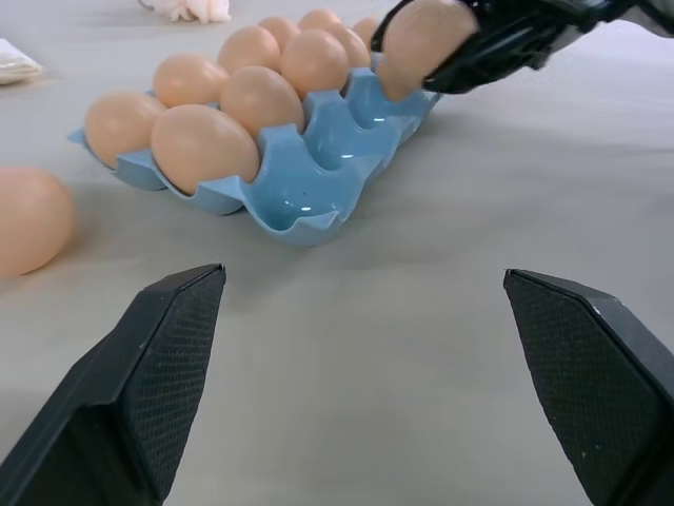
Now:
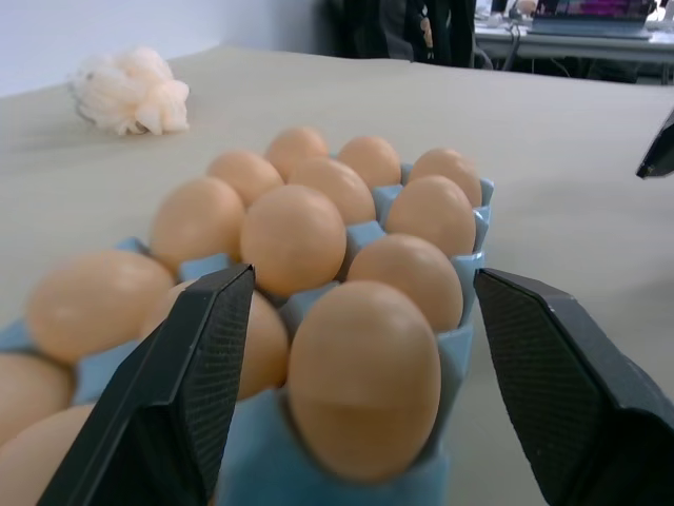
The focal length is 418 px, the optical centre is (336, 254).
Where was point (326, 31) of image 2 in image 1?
out of view
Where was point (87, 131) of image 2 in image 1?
[145, 17]
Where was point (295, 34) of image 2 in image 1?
out of view
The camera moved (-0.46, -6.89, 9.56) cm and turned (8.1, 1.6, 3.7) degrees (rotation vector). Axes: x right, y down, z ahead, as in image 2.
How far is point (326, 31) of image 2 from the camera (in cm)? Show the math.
In image 1: out of view, so can't triangulate
Estimated depth: about 104.7 cm
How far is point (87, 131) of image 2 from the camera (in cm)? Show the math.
In image 1: (145, 17)
Lens distortion: small
Corrected for the turn = (145, 17) rotated by (-8.1, -1.6, -3.7) degrees = (131, 99)
Shift in x = 131 - 87 = 44 px
Pixels from centre = 131 - 336 = -205 px
Depth = (focal length * move right - pixels from centre * move ahead) / shift = (418 * (-0.46) - (-205) * 9.56) / 44 = (-192.28 - (-1959.8)) / 44 = 1767.52 / 44 = 40.2 cm
